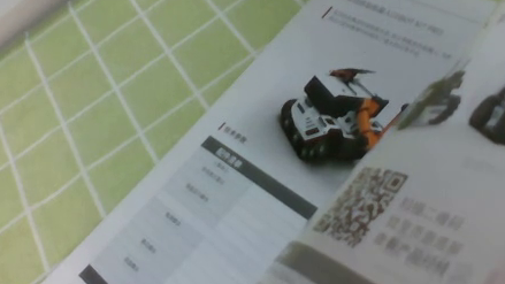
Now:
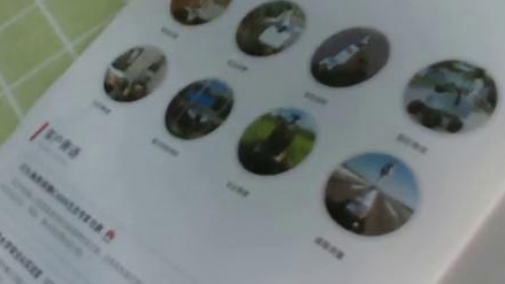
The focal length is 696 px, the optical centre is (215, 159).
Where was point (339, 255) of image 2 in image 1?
out of view
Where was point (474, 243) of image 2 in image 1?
out of view
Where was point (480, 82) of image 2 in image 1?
out of view
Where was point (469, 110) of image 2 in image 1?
out of view
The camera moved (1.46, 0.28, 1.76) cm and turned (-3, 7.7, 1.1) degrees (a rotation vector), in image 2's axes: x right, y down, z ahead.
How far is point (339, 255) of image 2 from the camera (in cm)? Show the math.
In image 1: out of view, so can't triangulate
Depth ≈ 26.2 cm
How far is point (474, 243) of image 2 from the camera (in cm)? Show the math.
In image 1: out of view, so can't triangulate
Depth ≈ 24.8 cm
